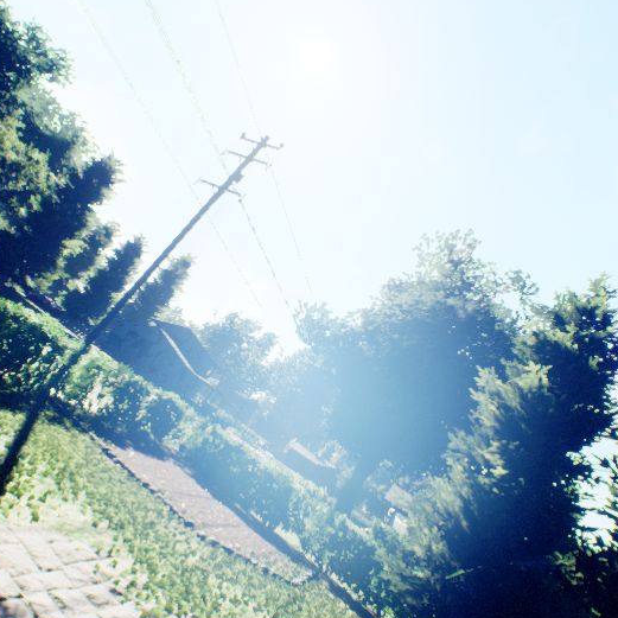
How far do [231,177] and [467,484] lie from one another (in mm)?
12995

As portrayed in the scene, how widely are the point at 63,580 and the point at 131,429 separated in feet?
31.3

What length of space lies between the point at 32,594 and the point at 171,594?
6.81ft

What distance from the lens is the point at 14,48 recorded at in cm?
4754

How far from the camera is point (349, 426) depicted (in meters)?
28.8

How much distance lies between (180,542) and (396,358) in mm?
21132

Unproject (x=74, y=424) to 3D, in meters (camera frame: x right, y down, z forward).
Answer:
(-6.15, 3.03, 9.73)

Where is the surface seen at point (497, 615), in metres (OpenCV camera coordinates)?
(4.21, 6.84, 8.17)

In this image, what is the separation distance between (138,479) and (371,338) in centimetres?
2039

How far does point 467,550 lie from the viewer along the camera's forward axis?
32.9ft

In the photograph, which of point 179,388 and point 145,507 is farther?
point 179,388

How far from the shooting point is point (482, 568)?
891 centimetres

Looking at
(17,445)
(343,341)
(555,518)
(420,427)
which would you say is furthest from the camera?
(343,341)

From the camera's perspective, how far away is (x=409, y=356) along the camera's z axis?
25.9 metres

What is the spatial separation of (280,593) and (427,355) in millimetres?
19872

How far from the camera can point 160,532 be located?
6988mm

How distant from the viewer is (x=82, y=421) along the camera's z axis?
34.6 feet

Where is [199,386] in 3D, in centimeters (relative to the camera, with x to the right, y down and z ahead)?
(-2000, 1429, 6871)

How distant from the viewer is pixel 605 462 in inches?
409

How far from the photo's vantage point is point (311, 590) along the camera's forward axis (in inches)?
368

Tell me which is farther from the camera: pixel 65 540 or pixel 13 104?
pixel 13 104

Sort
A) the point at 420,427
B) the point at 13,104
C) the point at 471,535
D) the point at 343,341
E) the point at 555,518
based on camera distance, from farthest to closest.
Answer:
1. the point at 13,104
2. the point at 343,341
3. the point at 420,427
4. the point at 471,535
5. the point at 555,518

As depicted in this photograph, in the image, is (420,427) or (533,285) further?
(533,285)
